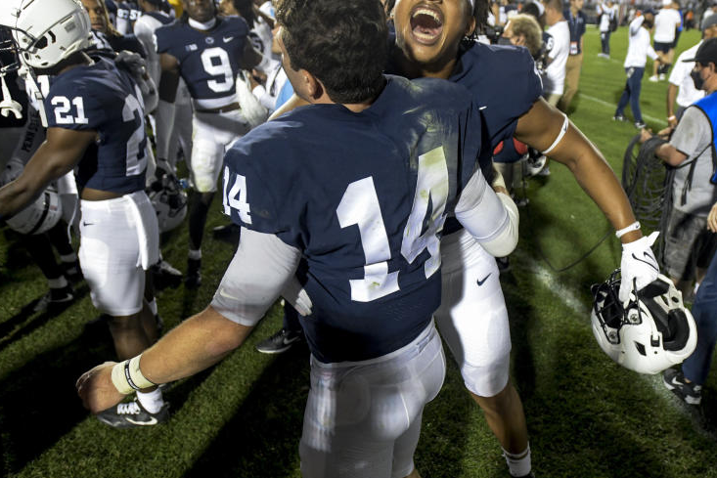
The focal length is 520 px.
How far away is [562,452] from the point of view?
9.16 ft

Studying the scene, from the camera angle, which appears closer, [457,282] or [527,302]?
[457,282]

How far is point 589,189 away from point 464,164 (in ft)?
2.84

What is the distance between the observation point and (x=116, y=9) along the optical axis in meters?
7.95

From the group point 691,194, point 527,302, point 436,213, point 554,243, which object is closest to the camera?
point 436,213

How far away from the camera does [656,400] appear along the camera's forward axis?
122 inches

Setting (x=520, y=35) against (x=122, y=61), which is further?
(x=520, y=35)

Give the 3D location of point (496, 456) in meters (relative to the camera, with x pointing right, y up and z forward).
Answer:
(0.74, -1.15, 2.79)

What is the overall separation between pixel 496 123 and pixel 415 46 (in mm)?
437

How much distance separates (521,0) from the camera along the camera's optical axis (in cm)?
3171

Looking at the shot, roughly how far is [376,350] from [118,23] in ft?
26.0

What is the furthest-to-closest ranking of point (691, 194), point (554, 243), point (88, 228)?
point (554, 243) > point (691, 194) > point (88, 228)

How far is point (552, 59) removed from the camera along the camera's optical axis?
7206mm

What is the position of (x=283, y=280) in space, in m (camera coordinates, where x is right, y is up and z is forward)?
(-0.19, -0.10, 1.32)

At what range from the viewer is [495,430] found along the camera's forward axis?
7.84 ft

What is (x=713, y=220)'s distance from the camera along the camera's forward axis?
109 inches

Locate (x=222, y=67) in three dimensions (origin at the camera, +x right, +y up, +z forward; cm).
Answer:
(-121, 153, 463)

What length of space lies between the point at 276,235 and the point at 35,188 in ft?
5.72

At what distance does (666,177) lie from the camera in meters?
3.47

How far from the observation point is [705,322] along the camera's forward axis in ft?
9.60

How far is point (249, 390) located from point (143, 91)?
2362 millimetres

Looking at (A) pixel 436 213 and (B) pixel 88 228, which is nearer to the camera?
(A) pixel 436 213

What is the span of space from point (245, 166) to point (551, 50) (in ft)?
23.2
